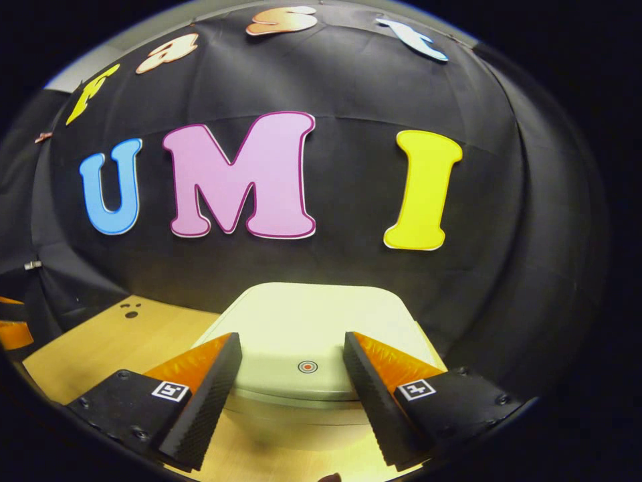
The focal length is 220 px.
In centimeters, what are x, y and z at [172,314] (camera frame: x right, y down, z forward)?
(-50.4, 29.2, 56.6)

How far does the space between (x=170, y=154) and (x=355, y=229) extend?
0.475 meters

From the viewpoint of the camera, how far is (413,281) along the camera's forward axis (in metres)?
0.503

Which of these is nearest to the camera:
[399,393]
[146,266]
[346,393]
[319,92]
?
[399,393]

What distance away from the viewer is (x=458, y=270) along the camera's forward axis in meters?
0.486

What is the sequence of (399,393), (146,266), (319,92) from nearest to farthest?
(399,393) → (319,92) → (146,266)

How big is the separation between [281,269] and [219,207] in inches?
8.55

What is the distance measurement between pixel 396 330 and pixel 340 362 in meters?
0.079

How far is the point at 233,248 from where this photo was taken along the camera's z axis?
474mm

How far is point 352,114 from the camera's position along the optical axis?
0.355 meters

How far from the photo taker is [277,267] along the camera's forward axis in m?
0.495

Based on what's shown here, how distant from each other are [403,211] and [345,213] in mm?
126

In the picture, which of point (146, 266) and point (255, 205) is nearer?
point (255, 205)

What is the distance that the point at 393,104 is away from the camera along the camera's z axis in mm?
341

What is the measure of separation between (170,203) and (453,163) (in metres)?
0.663

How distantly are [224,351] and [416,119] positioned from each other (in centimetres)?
51.7

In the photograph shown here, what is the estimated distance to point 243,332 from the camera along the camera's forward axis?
0.573ft

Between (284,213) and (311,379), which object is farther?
(284,213)

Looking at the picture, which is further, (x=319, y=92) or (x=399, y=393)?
(x=319, y=92)

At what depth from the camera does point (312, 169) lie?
401 millimetres

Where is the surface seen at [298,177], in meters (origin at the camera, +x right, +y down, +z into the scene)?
(-0.042, -0.144, 0.405)

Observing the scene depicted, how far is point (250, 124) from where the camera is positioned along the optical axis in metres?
0.362

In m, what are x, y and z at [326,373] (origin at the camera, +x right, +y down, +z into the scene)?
(0.008, 0.109, 0.128)
